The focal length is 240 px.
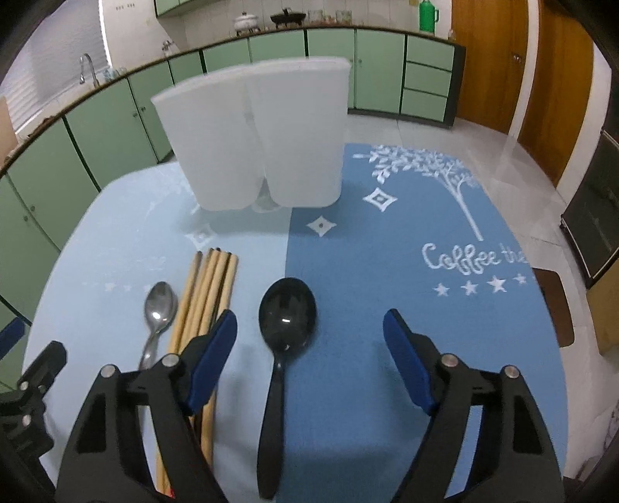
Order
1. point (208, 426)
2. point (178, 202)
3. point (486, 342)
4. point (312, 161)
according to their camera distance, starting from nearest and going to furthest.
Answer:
point (208, 426) < point (486, 342) < point (312, 161) < point (178, 202)

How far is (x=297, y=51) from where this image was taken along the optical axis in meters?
1.328

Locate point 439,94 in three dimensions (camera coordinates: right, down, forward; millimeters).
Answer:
(1005, -1229, 1337)

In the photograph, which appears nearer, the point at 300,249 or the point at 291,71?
the point at 291,71

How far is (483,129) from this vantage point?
1.697m

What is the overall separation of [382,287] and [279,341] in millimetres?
78

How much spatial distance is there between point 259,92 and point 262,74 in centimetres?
1.4

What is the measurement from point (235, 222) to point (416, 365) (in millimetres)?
182

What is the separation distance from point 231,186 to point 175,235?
7.4cm

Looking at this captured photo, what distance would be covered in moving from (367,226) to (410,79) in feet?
6.091

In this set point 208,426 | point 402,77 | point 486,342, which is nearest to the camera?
point 208,426

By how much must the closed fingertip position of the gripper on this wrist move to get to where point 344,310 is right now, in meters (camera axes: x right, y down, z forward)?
(0.021, 0.001, 0.019)

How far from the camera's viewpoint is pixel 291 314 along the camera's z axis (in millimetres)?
129

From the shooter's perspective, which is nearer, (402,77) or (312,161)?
(312,161)

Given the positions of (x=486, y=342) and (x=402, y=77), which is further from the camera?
(x=402, y=77)

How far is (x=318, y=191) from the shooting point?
195mm

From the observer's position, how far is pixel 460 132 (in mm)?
1551

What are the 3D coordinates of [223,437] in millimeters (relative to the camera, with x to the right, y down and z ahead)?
(-50, 107, 99)

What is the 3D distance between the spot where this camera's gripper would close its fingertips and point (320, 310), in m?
0.021

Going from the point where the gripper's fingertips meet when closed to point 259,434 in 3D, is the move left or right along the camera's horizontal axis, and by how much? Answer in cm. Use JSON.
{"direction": "left", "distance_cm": 3.0}

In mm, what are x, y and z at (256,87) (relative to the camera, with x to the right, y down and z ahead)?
(-34, -105, 121)

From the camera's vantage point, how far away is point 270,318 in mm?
128

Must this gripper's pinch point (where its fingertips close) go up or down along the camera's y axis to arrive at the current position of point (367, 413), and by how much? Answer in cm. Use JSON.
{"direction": "down", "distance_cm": 5.3}

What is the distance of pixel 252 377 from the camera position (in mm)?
124

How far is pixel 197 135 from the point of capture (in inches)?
5.87

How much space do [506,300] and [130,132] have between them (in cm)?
175.4

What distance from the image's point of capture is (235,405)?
0.113m
